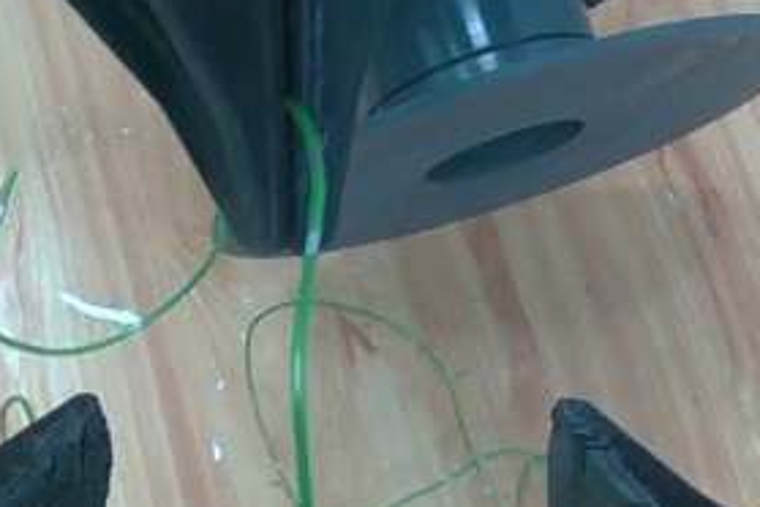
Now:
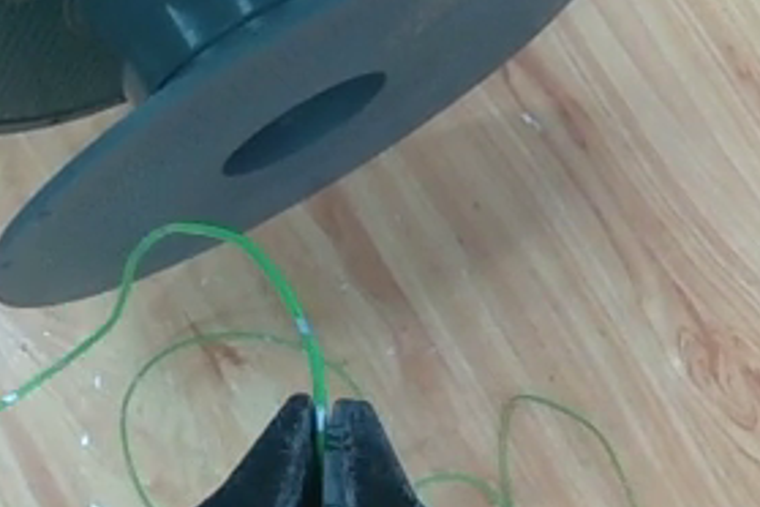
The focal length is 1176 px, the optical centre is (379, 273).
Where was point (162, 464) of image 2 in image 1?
[282, 423]
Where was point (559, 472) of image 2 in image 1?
out of view
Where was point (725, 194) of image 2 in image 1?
out of view
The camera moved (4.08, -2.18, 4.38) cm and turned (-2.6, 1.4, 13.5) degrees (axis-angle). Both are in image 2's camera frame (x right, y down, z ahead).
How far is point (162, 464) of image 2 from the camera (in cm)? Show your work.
In image 1: (282, 423)
Lens distortion: small
With the camera's turn undone = (282, 423) rotated by (2.6, -1.4, -13.5) degrees = (285, 392)
Shift in x = 285 - 162 = 123 px
Pixels from centre = 285 - 379 = -94 px
Depth = (focal length × move right - pixels from centre × move ahead) / shift = (1176 × 4.08 - (-94) × 4.38) / 123 = (4798.08 - (-411.72)) / 123 = 5209.8 / 123 = 42.4 cm
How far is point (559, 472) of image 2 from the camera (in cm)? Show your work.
In image 1: out of view, so can't triangulate
Depth ≈ 43.7 cm
